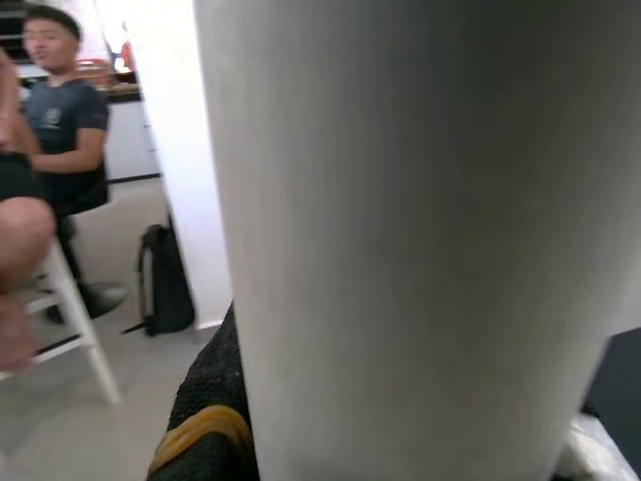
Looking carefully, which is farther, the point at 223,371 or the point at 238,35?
the point at 223,371

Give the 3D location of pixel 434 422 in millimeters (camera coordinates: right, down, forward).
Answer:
(17, 29, 61)

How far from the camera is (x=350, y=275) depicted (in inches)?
2.08

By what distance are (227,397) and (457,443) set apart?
0.04 m

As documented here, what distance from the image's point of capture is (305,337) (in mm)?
58

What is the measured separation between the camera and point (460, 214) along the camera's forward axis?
1.91 inches

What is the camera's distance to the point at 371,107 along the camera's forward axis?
4.6 centimetres

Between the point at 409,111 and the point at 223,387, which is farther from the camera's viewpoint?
the point at 223,387

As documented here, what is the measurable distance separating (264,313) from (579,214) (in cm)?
4.4

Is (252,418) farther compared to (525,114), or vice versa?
(252,418)

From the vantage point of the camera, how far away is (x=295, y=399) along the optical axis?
0.06 metres

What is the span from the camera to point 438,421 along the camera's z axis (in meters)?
0.06

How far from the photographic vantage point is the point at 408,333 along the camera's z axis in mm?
55

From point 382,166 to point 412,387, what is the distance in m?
0.03

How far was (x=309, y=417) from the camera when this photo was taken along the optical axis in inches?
2.47

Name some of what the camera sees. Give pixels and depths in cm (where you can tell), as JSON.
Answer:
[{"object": "seated person", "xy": [54, 130]}, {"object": "leg", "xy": [402, 251], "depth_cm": 5.1}]

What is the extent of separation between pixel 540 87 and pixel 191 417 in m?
0.07

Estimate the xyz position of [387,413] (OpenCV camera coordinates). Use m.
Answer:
(0.010, 0.027, 0.060)
